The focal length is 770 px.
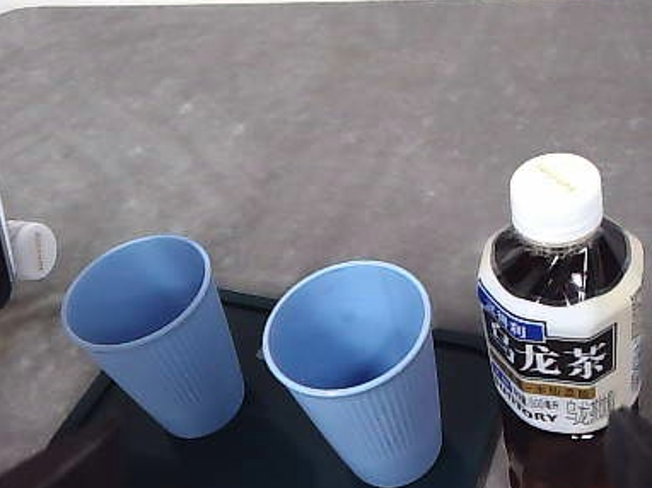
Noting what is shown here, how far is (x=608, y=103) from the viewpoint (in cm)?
59.6

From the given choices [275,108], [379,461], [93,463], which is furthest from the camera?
[275,108]

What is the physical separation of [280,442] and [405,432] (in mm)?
102

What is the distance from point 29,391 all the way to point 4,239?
0.201 metres

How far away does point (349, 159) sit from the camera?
0.628 m

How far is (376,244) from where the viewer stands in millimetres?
551

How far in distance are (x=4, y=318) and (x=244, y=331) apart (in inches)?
7.91

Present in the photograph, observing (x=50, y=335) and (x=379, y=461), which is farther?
(x=50, y=335)

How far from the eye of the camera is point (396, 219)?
56.4 centimetres

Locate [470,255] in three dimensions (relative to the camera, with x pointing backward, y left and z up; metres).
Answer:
(-0.521, -0.099, -0.008)

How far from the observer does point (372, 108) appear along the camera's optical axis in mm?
670

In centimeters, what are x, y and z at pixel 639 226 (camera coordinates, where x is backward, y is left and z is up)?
(-50.0, -20.7, 1.2)

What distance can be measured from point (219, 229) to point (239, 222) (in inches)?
0.66

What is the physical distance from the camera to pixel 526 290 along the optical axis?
0.267m

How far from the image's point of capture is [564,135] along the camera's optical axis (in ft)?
1.911

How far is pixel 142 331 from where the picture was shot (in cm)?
46.2

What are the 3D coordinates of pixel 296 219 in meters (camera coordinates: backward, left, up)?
(-0.592, 0.023, 0.019)

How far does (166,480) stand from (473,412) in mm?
182

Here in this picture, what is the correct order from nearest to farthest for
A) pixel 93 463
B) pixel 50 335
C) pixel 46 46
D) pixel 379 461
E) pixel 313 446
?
pixel 93 463 → pixel 379 461 → pixel 313 446 → pixel 50 335 → pixel 46 46

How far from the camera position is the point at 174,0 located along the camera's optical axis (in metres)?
0.906

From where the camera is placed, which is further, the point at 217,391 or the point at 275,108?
the point at 275,108

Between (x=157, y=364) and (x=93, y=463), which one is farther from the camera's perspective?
(x=157, y=364)

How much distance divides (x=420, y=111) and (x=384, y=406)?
35.6cm
